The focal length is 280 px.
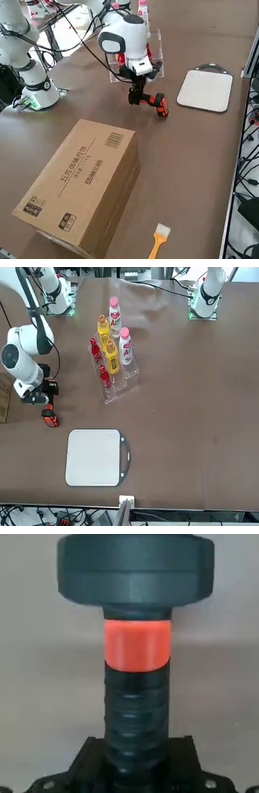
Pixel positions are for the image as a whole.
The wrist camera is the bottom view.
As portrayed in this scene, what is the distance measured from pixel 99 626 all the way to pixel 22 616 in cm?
6.2

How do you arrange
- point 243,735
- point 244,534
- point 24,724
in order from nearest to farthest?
1. point 244,534
2. point 243,735
3. point 24,724

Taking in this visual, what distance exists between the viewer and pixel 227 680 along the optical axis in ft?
0.722

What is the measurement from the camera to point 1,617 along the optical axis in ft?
0.766

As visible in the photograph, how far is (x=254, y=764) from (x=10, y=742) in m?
0.213

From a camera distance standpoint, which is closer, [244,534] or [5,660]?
[244,534]

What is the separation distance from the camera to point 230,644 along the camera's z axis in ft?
0.705

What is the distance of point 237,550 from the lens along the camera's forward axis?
0.203 meters

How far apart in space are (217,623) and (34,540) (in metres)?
0.156

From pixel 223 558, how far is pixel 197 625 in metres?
0.054

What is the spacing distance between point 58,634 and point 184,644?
0.102 metres

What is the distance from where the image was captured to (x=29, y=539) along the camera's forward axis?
0.221 m

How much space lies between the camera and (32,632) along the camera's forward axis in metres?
0.232

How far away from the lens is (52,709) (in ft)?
0.793

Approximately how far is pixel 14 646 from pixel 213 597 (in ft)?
0.542

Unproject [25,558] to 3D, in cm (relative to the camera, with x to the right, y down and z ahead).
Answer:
(-8.0, -8.2, 22.3)

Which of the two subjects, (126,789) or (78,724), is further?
(78,724)

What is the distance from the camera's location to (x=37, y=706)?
0.243 metres

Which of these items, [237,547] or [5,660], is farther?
[5,660]

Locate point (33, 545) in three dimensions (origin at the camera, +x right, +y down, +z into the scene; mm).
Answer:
(-73, -91, 221)

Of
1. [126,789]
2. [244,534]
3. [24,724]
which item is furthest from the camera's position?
[24,724]

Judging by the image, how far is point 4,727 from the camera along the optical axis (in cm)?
25.0

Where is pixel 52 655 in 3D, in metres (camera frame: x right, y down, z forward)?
(-0.062, -0.007, 0.234)
